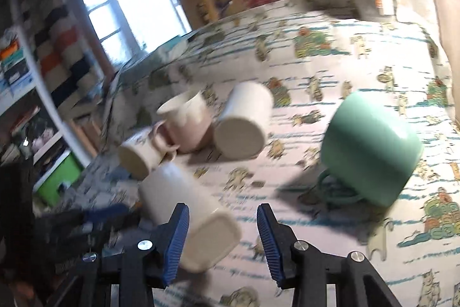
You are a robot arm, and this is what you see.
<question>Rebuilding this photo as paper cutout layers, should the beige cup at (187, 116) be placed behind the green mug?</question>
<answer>Yes</answer>
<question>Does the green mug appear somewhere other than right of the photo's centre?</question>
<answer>No</answer>
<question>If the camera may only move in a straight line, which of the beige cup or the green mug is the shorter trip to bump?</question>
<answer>The green mug</answer>
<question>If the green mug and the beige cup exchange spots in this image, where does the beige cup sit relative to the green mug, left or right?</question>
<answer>Right</answer>
